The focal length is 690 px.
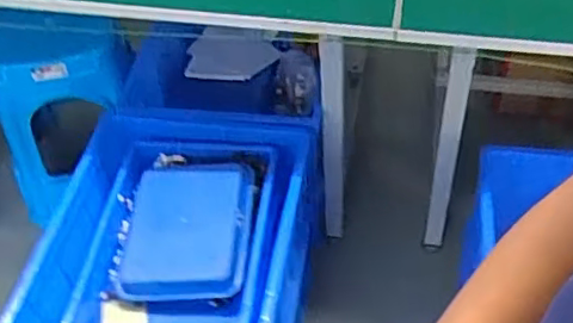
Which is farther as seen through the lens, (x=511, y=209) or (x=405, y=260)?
(x=405, y=260)

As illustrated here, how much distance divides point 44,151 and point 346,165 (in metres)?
1.080

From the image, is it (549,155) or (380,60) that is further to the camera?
(380,60)

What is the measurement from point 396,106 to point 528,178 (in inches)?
26.23

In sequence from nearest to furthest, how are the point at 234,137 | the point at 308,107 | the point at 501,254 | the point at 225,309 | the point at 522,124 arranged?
the point at 501,254, the point at 225,309, the point at 234,137, the point at 308,107, the point at 522,124

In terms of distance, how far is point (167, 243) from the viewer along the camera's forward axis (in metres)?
1.223

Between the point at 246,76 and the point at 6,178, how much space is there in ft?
2.419

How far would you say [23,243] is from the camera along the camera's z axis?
1814 millimetres

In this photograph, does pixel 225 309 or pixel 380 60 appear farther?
pixel 380 60

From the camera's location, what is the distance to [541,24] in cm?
134.9

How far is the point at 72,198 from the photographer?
4.091 feet

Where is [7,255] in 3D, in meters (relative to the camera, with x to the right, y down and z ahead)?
(-0.687, 0.239, 1.793)

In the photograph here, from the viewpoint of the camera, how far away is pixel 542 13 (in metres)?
1.337

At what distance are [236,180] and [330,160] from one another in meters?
0.337

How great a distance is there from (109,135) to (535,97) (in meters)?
1.108

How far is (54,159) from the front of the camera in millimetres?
2253

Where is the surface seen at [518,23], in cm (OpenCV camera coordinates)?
(46.2, -27.5, 134.3)

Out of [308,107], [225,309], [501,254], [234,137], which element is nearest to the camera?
[501,254]

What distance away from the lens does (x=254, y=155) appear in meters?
1.318

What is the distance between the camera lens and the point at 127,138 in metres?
1.334

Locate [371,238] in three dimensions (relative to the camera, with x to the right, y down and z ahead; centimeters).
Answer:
(21.1, 19.1, 166.9)

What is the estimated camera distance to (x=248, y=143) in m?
1.346

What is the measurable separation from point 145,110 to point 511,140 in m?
0.990
